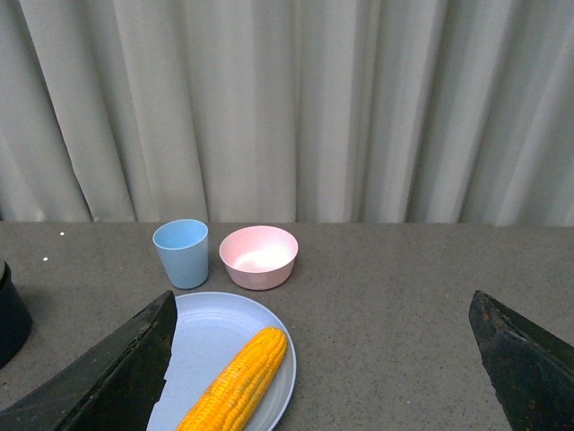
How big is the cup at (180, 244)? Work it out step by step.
Actual span ≈ 10.4 cm
Opposite edges: (180, 220), (180, 288)
Span in pixels = 288 − 220 = 68 px
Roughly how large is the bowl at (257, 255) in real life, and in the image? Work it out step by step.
Actual span ≈ 11.5 cm
Opposite edges: (221, 257), (294, 257)
Span in pixels = 294 − 221 = 73 px
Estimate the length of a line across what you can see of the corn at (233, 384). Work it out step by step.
Actual span ≈ 4.6 cm
Opposite edges: (220, 373), (257, 403)
Span in pixels = √((257 − 220)² + (403 − 373)²) = 48 px
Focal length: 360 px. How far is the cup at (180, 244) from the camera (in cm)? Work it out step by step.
Distance from the camera = focal length × actual span ÷ span in pixels = 360 × 10.4 ÷ 68 = 55.1 cm
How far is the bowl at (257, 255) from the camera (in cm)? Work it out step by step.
Distance from the camera = focal length × actual span ÷ span in pixels = 360 × 11.5 ÷ 73 = 56.7 cm
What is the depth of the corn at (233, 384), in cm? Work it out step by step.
Distance from the camera = focal length × actual span ÷ span in pixels = 360 × 4.6 ÷ 48 = 34.5 cm
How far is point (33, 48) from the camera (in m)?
0.55
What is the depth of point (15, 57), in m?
0.54
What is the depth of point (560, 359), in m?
0.07
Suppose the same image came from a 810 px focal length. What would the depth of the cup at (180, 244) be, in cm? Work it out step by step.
Distance from the camera = focal length × actual span ÷ span in pixels = 810 × 10.4 ÷ 68 = 123.9 cm
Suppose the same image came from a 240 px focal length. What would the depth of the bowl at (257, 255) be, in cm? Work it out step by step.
Distance from the camera = focal length × actual span ÷ span in pixels = 240 × 11.5 ÷ 73 = 37.8 cm
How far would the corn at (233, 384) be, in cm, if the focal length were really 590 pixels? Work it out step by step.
Distance from the camera = focal length × actual span ÷ span in pixels = 590 × 4.6 ÷ 48 = 56.5 cm
